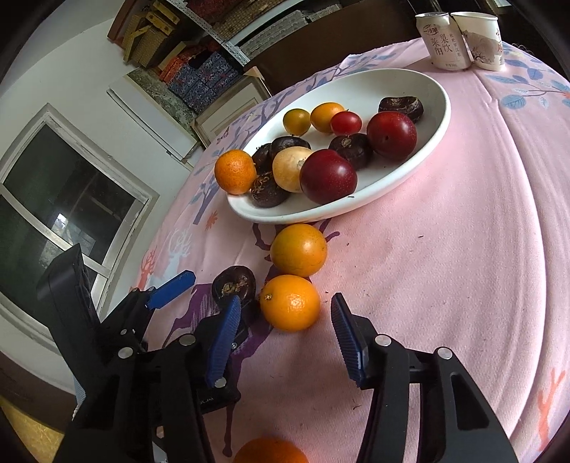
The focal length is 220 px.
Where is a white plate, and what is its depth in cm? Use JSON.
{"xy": [359, 92], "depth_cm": 22.9}
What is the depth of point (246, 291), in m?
0.160
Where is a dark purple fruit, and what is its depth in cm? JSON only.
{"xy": [410, 107], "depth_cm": 14.1}
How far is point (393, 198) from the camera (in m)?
0.144
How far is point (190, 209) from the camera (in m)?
0.396
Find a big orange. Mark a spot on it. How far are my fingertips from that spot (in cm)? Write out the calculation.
Where the fingertips would meet: at (288, 303), depth ≈ 12.9 cm
Big orange: at (289, 301), depth ≈ 12.1 cm
Ahead = object depth - fingertip depth = 12.1 - 12.9 = -0.8 cm
Right of the fingertips ≈ 0.1 cm
Down from the fingertips ≈ -0.3 cm
Straight-line distance = √(ahead² + right² + down²) = √((-0.8)² + 0.1² + (-0.3)²) = 0.9 cm
